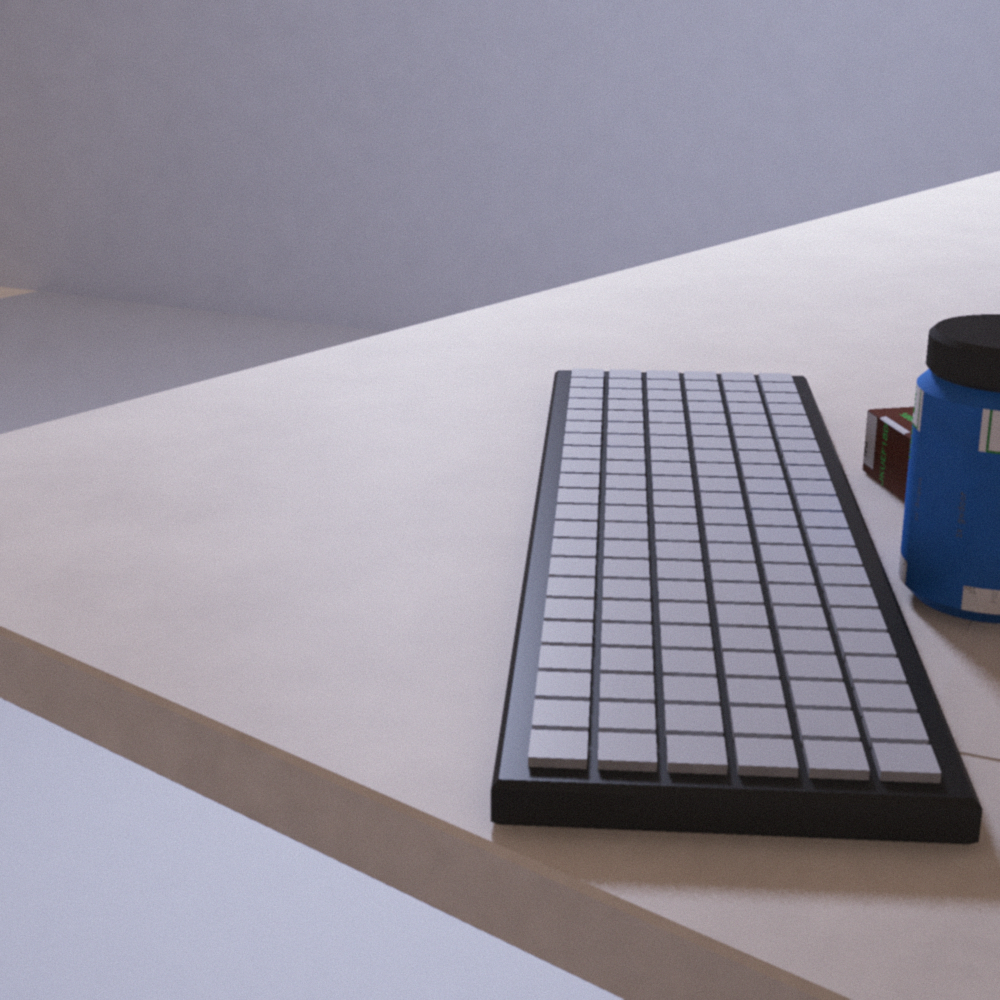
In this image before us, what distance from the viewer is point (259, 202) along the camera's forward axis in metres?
4.93

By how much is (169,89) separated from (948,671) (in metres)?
4.74

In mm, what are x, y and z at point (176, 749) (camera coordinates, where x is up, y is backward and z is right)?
(-79, -512, -102)

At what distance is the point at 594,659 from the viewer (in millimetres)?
508

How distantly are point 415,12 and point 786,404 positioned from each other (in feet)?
13.12

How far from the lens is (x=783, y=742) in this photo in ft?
1.48

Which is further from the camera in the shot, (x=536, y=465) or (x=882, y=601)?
(x=536, y=465)

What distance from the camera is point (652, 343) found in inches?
37.52

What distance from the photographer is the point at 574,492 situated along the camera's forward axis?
2.129 ft

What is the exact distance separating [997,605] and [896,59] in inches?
147.28

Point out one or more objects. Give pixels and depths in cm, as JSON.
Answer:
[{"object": "keyboard", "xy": [714, 629], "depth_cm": 53.0}]

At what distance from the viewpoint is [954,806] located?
0.43 metres

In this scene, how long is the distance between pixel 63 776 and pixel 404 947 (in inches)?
25.74

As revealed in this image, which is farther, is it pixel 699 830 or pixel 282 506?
pixel 282 506

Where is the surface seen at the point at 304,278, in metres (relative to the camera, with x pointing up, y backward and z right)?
(0.676, -4.944, -0.597)

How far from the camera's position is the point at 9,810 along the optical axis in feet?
7.31

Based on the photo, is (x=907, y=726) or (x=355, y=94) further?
(x=355, y=94)

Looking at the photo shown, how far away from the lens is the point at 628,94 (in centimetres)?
434.5
